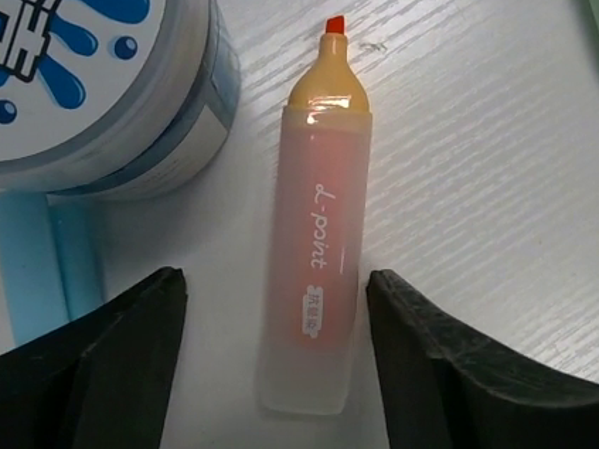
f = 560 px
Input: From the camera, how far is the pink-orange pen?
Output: 14.0 centimetres
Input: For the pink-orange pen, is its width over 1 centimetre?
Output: yes
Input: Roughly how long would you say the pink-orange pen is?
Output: 10.6 centimetres
